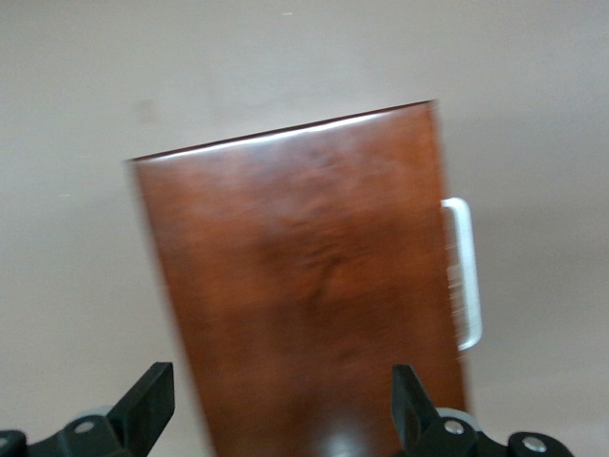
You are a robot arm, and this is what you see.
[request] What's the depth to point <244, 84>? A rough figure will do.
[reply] 0.49 meters
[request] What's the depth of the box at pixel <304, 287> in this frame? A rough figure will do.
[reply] 0.32 meters
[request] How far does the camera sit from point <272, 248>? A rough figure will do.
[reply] 0.32 meters
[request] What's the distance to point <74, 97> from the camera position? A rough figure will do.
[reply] 0.49 meters
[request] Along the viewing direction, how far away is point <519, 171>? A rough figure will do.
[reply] 0.51 meters
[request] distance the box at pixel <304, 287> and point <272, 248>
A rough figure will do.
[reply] 0.04 meters
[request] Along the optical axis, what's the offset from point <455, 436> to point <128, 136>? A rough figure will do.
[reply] 0.40 meters
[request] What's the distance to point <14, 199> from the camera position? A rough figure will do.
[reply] 0.52 meters
